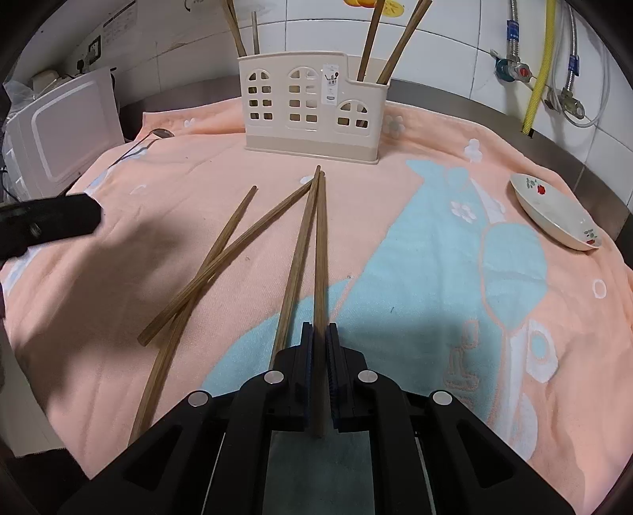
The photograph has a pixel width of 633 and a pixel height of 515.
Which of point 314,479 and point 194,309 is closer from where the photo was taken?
point 314,479

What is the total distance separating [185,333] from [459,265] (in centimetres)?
19.7

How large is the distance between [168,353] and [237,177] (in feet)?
0.675

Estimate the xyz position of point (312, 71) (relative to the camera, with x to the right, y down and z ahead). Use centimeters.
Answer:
(-0.4, -22.6, 21.0)

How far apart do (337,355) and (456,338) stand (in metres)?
0.082

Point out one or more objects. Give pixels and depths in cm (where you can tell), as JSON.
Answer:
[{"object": "small white dish", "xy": [554, 214]}, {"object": "beige utensil holder", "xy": [312, 114], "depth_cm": 25.4}, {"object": "white appliance", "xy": [67, 134]}]

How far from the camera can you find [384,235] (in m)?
0.188

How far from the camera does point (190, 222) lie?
0.195 m

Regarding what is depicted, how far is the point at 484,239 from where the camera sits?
19.3 centimetres

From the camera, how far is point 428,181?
268 millimetres

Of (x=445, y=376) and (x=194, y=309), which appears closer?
(x=445, y=376)

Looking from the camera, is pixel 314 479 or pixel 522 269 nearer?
pixel 314 479

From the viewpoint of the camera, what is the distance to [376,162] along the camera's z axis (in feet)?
0.944

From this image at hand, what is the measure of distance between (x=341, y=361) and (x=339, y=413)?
25 mm

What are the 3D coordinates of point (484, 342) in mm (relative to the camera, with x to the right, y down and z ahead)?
(104, 45, 119)

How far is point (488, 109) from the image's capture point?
264 mm

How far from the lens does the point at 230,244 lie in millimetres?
177

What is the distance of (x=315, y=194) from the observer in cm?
22.2
